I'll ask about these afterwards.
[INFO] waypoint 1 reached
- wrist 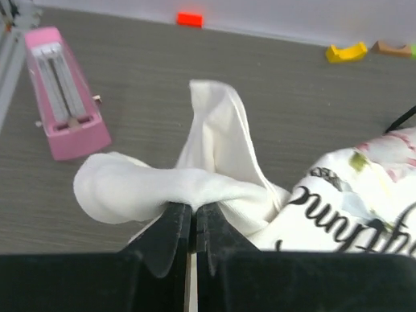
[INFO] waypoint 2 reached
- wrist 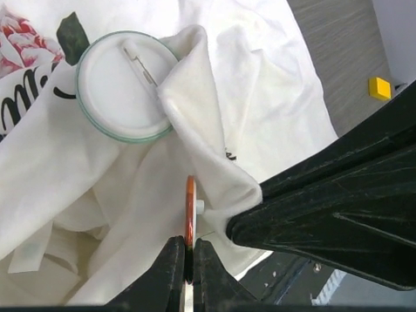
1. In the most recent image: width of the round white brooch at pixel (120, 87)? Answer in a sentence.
To fit around the round white brooch at pixel (120, 87), the fingers should spread 3.0cm.
